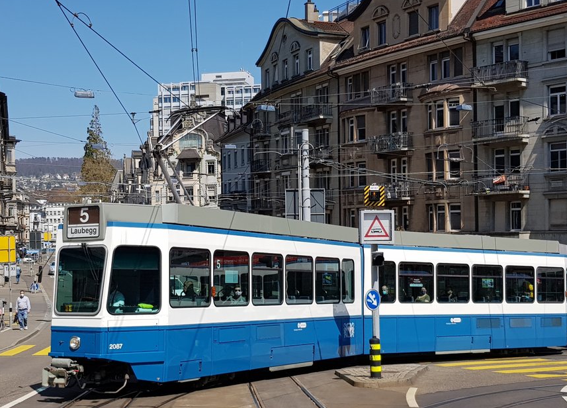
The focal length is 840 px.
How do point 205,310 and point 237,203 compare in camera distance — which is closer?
point 205,310

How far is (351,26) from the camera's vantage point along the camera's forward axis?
5591cm

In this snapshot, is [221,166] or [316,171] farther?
[221,166]

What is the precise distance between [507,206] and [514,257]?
18.3 m

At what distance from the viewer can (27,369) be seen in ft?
65.0

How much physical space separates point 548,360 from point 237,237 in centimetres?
1201

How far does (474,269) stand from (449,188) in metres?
21.4

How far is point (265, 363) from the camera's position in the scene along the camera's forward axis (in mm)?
16542

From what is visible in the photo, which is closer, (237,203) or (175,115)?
(175,115)

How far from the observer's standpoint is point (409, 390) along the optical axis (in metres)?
16.4

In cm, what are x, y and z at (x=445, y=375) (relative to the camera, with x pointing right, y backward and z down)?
(372, -1914, 393)

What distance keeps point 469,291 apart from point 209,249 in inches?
382

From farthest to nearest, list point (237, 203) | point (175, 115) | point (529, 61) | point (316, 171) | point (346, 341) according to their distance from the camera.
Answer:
point (237, 203) > point (316, 171) > point (529, 61) > point (175, 115) > point (346, 341)

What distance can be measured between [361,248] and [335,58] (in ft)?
112

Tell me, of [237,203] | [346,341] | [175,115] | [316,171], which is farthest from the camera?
[237,203]

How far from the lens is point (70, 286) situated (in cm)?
1395

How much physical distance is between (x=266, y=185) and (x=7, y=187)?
74.1ft

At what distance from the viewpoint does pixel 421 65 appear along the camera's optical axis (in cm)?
4487

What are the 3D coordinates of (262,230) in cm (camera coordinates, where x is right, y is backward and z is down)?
(-41, -1655, 53)

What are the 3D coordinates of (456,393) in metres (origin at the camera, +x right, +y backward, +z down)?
(3.35, -16.16, 3.68)

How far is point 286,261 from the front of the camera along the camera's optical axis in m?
17.2

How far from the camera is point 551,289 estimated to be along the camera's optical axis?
24423 millimetres

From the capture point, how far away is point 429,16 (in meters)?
45.5
